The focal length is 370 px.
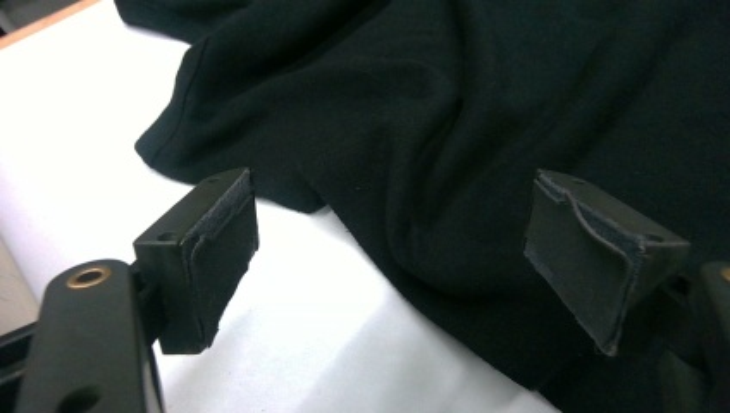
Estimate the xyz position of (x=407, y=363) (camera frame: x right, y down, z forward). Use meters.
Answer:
(0.014, 0.050, 0.118)

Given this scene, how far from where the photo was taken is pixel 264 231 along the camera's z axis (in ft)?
0.518

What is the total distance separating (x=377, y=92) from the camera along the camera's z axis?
194 mm

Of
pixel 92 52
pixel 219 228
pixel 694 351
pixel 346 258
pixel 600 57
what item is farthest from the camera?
pixel 92 52

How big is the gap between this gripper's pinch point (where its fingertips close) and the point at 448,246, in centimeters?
3.3

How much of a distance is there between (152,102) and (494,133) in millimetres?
203

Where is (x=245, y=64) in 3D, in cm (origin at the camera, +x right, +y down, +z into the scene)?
(-7.0, -8.4, 22.1)

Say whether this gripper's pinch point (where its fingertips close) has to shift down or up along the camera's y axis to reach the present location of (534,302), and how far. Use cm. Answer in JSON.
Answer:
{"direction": "down", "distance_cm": 2.1}

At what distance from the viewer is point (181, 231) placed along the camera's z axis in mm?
73

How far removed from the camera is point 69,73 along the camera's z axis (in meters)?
0.268

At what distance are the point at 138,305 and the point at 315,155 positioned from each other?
118mm

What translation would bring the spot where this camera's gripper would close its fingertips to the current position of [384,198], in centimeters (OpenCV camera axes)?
(-0.2, -0.9, 3.8)

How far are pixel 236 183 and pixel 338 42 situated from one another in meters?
0.168

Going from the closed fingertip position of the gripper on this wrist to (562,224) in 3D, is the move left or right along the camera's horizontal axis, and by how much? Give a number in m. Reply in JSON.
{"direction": "right", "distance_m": 0.037}

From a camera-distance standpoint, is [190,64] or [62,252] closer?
[62,252]

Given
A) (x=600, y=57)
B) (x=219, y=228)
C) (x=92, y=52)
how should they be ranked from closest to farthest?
(x=219, y=228), (x=600, y=57), (x=92, y=52)

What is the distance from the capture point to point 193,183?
0.591ft

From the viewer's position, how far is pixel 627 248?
2.80 inches

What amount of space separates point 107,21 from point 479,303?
0.374 m

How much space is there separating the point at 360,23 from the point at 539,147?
0.485 feet

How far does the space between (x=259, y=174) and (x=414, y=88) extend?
8.9 centimetres

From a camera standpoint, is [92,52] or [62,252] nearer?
[62,252]

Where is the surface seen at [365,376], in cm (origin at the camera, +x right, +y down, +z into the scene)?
(0.1, 5.4, 11.7)

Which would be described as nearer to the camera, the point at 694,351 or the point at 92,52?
the point at 694,351

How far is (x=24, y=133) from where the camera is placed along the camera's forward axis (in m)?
0.227

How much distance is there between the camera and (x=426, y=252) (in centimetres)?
13.6

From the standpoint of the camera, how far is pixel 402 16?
239 mm
